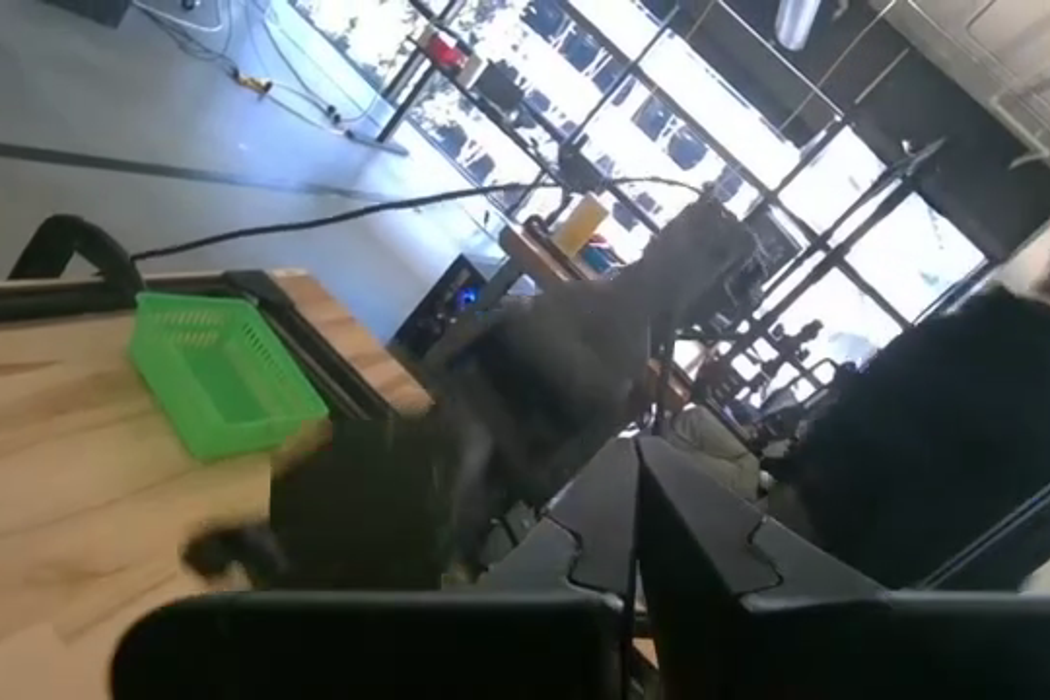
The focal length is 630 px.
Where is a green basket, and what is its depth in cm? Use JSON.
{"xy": [228, 385], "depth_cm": 59.5}
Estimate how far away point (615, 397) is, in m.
0.304
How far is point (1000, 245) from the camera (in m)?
3.892
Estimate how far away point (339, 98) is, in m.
4.364
